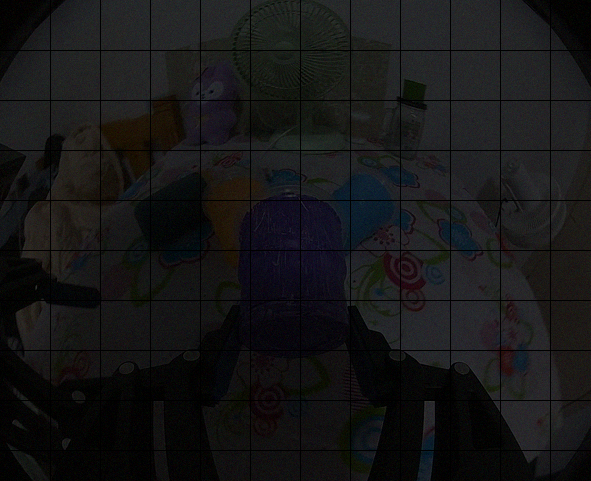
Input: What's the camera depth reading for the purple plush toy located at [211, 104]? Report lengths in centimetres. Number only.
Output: 42.4
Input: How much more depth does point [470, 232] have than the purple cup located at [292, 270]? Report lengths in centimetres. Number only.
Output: 17.8
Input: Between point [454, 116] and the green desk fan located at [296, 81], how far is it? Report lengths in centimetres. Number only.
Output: 49.3
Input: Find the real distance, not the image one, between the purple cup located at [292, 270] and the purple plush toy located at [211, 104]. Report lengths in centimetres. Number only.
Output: 51.8
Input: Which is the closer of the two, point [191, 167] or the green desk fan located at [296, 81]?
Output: green desk fan located at [296, 81]
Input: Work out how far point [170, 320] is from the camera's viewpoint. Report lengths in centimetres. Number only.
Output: 18.3
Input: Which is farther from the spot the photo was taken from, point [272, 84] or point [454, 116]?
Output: point [454, 116]
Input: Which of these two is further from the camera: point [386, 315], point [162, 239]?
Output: point [162, 239]
